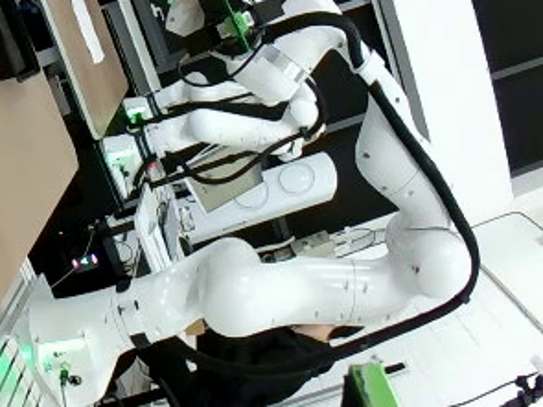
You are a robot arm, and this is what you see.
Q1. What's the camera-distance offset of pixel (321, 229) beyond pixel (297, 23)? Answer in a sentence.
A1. The gap is 178.1 inches.

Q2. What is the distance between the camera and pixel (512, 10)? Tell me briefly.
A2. 193.4 inches or so.

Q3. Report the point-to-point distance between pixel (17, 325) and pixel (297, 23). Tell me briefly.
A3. Estimated: 25.1 inches.

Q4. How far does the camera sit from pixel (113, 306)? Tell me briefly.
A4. Close to 41.1 inches.

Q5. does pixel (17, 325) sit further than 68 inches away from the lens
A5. no

